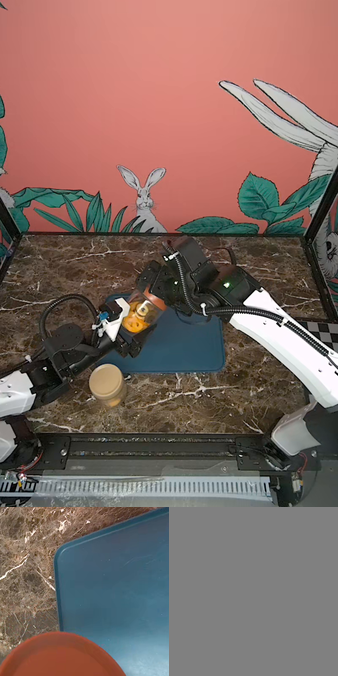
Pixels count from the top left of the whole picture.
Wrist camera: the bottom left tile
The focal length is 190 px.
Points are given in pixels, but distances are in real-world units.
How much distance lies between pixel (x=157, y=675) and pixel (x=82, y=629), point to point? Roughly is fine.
around 15 cm

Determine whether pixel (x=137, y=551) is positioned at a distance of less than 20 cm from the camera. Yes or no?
no

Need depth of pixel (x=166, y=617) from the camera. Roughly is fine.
around 34 cm

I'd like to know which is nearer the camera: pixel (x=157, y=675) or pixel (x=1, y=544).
pixel (x=157, y=675)

